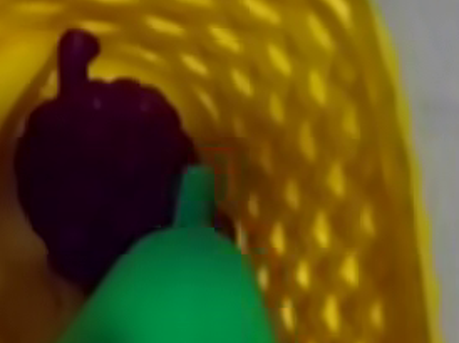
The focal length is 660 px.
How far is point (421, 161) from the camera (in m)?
0.29
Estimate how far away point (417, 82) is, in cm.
29.3
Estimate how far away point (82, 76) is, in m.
0.22
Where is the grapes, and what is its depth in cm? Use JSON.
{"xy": [101, 159], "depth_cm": 19.8}
